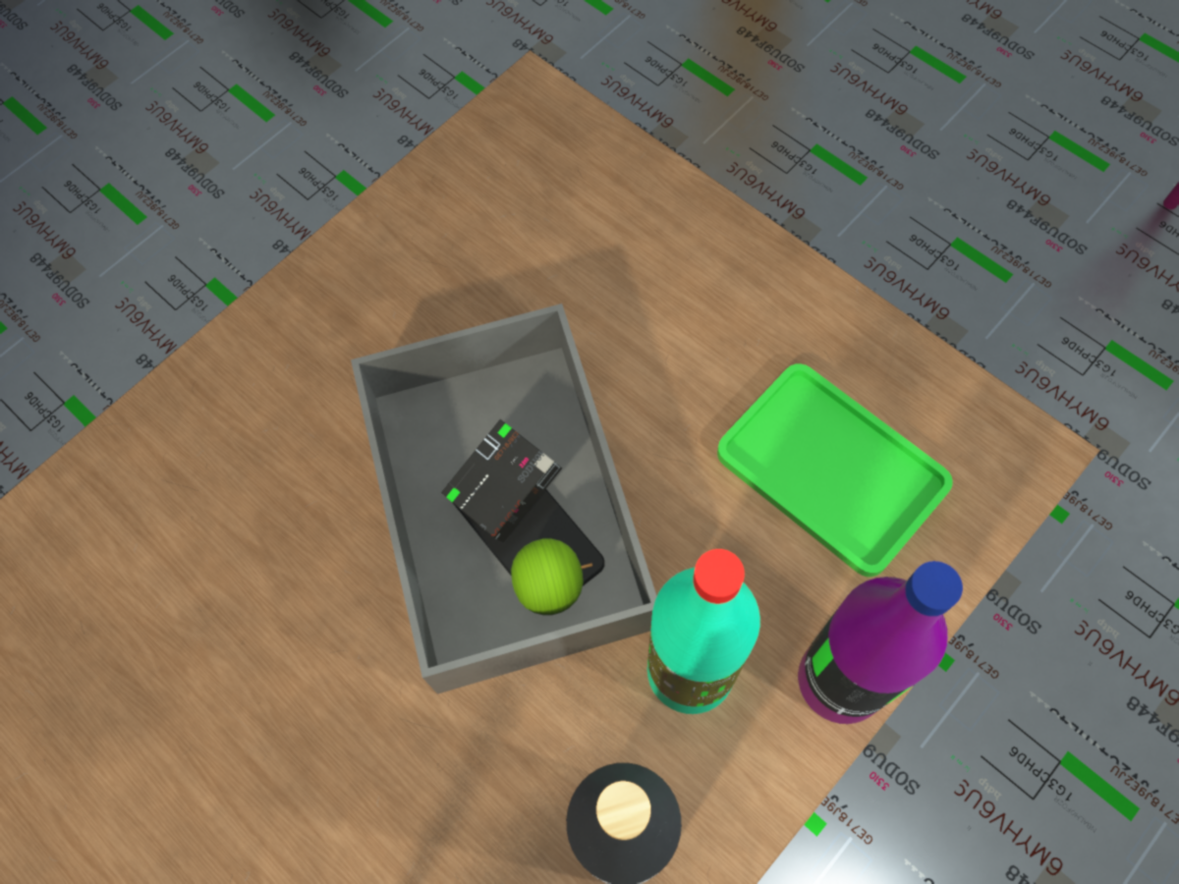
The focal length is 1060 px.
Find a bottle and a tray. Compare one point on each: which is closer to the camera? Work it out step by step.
Bottle: at (623, 823), depth: about 58.6 cm
Tray: at (834, 469), depth: about 98.3 cm
Comparison: 58.6 < 98.3
Closer to the camera: bottle
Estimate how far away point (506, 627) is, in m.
0.934
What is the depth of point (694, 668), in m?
0.730
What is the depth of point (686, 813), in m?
0.871
